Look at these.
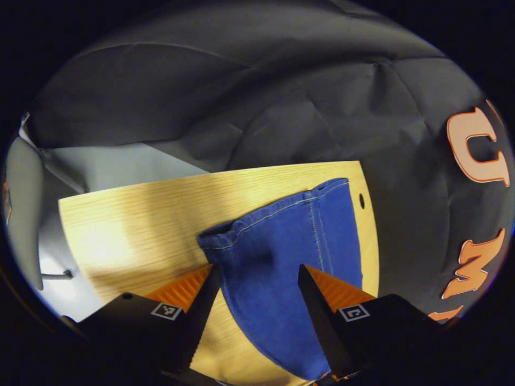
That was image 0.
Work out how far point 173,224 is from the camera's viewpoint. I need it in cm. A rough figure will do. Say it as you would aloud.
thirteen centimetres
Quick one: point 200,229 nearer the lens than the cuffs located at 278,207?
yes
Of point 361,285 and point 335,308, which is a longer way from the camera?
point 361,285
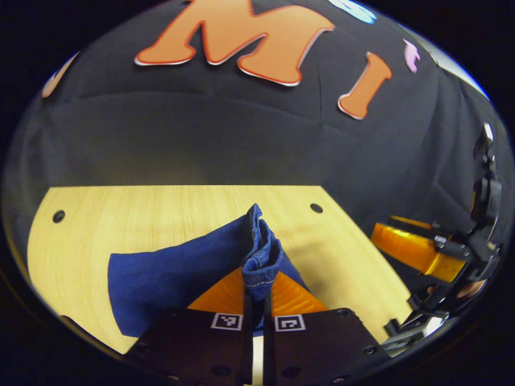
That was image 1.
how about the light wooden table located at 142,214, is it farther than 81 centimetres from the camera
no
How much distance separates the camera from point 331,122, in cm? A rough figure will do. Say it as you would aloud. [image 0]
sixty centimetres
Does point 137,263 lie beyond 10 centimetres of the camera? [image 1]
yes
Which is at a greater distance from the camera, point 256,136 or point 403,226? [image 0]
point 256,136
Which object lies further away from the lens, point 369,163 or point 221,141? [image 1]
point 369,163
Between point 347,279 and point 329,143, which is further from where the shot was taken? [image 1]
point 329,143
